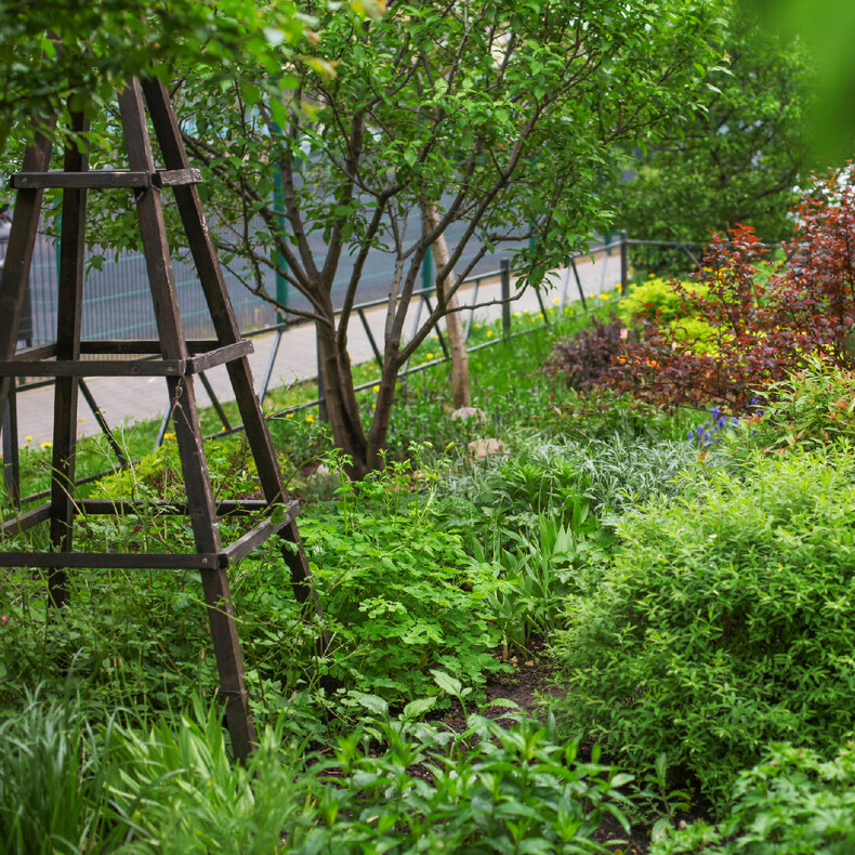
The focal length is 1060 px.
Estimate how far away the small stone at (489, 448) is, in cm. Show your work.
Edges: (469, 451), (505, 443)
True span ≈ 22.5 cm
Apparent span = √((505 − 469)² + (451 − 443)²) = 37 px
Distance = focal length × true span ÷ apparent span = 1060 × 22.5 ÷ 37 = 644.6 cm
